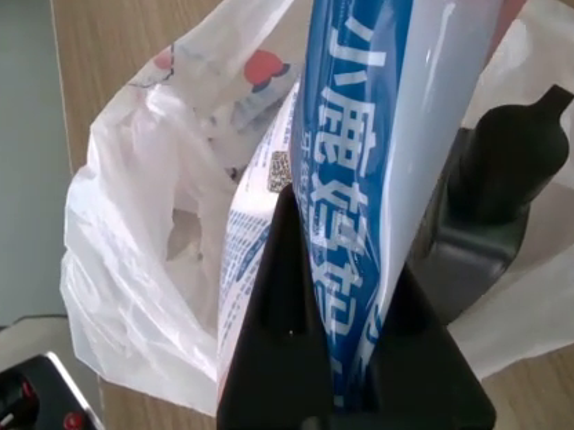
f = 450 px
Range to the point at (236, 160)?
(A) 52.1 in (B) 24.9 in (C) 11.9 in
C
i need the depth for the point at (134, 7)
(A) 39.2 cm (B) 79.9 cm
A
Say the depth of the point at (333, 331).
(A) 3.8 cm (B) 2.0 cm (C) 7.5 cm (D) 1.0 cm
C
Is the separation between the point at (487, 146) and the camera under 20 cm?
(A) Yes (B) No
A
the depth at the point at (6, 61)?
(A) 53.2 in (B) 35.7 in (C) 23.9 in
A
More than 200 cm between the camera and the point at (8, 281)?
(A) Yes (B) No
B
